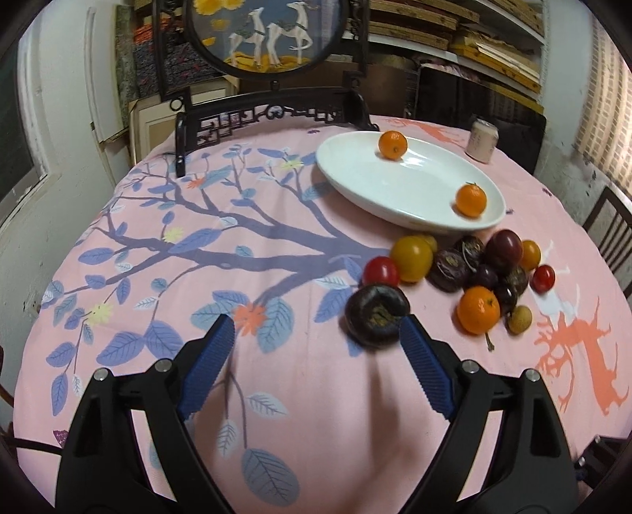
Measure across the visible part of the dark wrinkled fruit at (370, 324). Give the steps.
Physical size ≈ 4.3 cm
Edges: (361, 346), (388, 284)
Size in pixels = √((388 - 361)² + (346 - 284)²) = 68 px
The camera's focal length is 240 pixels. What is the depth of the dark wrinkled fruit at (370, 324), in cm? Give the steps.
Depth = focal length × physical size / size in pixels = 240 × 4.3 / 68 = 15.2 cm
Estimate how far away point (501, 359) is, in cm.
13.6
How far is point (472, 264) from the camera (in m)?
0.191
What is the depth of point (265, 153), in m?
0.355
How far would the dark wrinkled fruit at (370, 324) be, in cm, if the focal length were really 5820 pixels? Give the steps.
Depth = focal length × physical size / size in pixels = 5820 × 4.3 / 68 = 368.0 cm
